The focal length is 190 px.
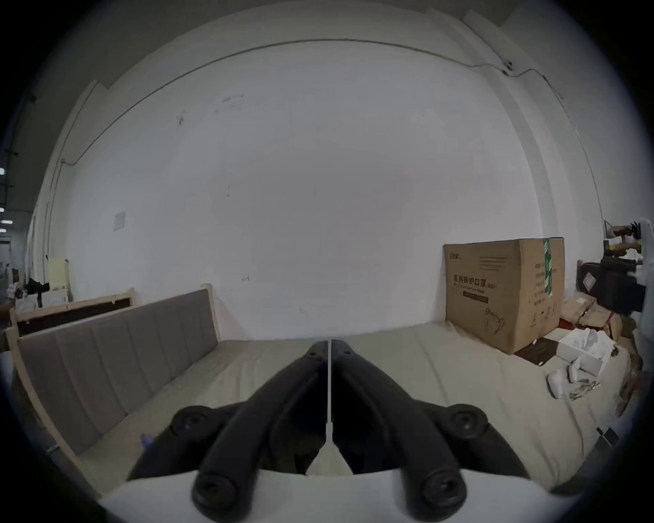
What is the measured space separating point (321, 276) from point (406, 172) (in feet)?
2.840

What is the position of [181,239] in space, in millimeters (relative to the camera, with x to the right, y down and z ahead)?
(-1004, -161, 1088)

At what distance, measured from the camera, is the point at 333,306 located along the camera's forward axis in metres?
1.121

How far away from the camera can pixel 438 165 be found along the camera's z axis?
43.61 inches

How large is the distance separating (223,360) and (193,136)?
63.06 inches

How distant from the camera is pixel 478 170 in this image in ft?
3.623

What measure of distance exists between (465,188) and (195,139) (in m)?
2.066

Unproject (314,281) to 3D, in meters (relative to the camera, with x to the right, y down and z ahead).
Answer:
(-0.072, 0.112, 1.117)

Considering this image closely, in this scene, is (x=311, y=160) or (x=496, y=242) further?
(x=311, y=160)

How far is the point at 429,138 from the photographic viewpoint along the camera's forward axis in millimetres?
1099

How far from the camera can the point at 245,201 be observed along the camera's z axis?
1.095m

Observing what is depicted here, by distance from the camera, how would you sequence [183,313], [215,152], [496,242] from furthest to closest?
[215,152], [183,313], [496,242]

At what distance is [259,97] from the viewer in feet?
3.540

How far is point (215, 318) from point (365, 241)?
41.89 inches

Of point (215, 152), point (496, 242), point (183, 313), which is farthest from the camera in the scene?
point (215, 152)

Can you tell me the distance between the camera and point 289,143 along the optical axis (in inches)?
42.98

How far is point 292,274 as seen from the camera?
1.113 m

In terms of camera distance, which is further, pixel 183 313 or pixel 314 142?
pixel 314 142

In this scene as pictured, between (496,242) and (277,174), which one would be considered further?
(277,174)

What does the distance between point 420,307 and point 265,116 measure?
168.0 cm

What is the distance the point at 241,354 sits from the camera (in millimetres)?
907

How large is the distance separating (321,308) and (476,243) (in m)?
0.937

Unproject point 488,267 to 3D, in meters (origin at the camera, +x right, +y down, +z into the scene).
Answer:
(0.770, 0.026, 0.721)
